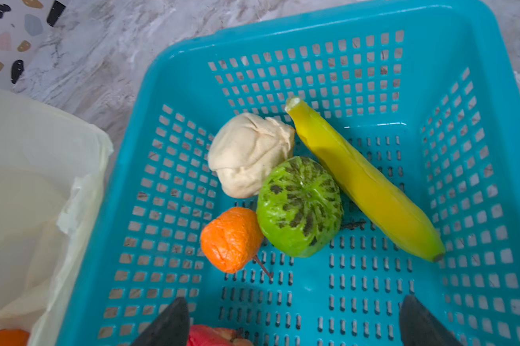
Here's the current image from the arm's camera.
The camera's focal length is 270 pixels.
If detections are sorted by top-left-origin y in descending order, which comes first, the beige knobbly ball or the green round fruit located at (299, 207)? Format: JSON
Answer:
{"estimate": "the green round fruit"}
If detections are sorted by top-left-origin y in ascending order, which comes first, the beige knobbly ball or the green round fruit located at (299, 207)? Format: JSON
Answer:
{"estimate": "the beige knobbly ball"}
If I poke the yellow banana on its left side, will it slide toward the centre of the photo? Format: JSON
Answer:
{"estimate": "no"}
In the camera's view, which way, left or right, should the yellow banana be pushed to move it toward the gripper? Format: JSON
Answer:
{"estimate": "left"}
